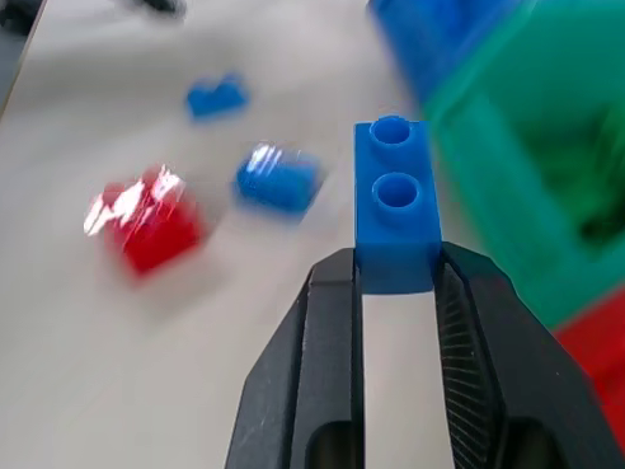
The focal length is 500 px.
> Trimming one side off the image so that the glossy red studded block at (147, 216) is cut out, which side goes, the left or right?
Left.
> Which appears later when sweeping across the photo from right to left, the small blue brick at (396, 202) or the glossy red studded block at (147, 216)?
The glossy red studded block.
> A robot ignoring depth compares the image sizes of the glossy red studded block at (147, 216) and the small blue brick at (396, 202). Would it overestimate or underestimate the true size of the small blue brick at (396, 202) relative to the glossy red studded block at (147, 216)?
Overestimate.
